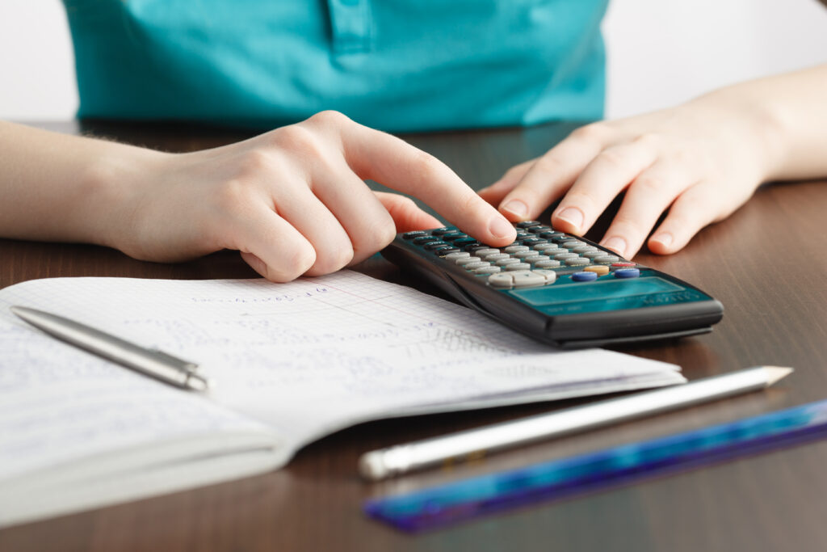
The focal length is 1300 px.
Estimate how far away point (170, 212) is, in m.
0.531
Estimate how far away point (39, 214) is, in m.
0.568
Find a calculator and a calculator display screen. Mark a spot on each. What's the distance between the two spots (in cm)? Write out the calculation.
Calculator: pixel (556, 285), depth: about 45.9 cm
Calculator display screen: pixel (606, 295), depth: about 44.7 cm
Gap across the image: about 1.6 cm
Depth gap = 45.9 - 44.7 = 1.2 cm
Straight-line distance = sqrt(gap across the image^2 + depth gap^2) = sqrt(1.6^2 + 1.2^2) = 2.0 cm
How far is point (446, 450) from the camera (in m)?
0.359
